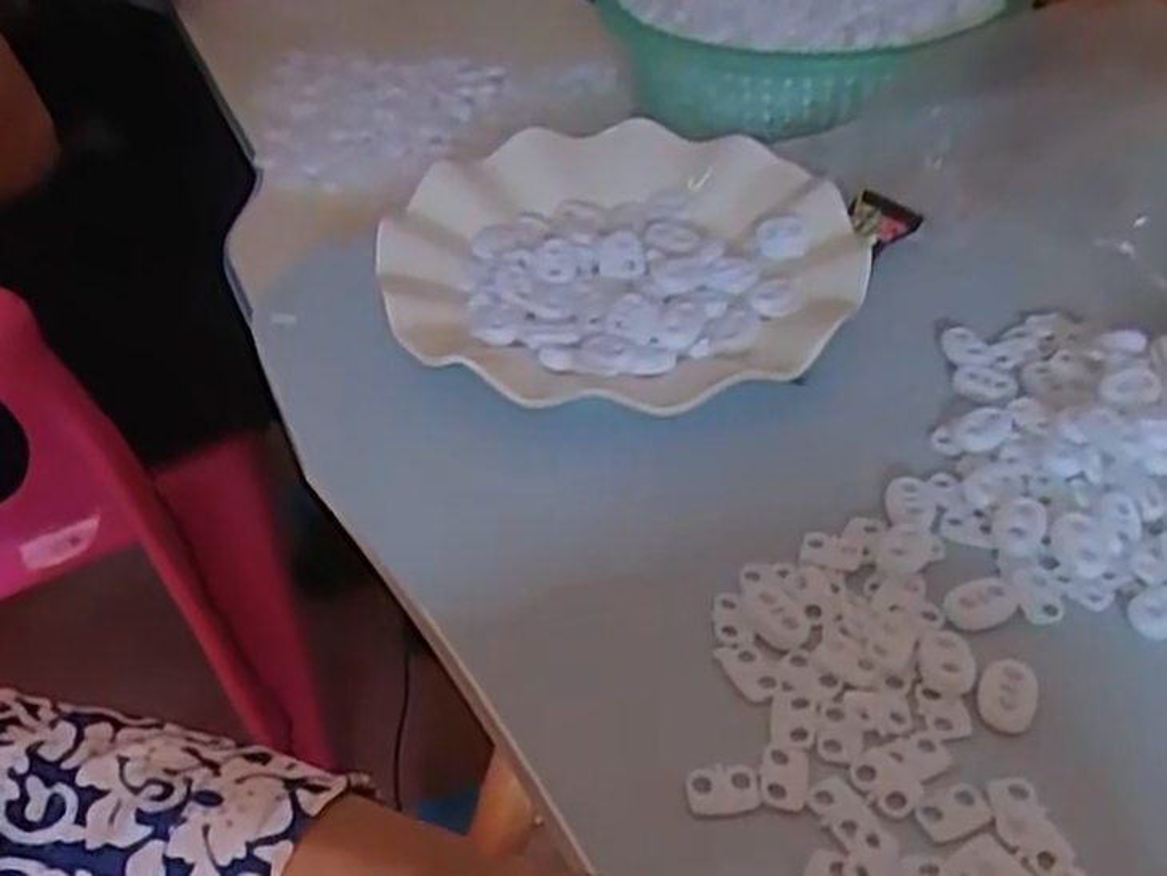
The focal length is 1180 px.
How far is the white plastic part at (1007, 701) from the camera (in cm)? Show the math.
Edges: (1007, 658), (1007, 734)
Physical size: about 2.0 cm
Size in pixels = 734 - 658 = 76 px
Depth = focal length * physical size / size in pixels = 1180 * 2.0 / 76 = 31.1 cm
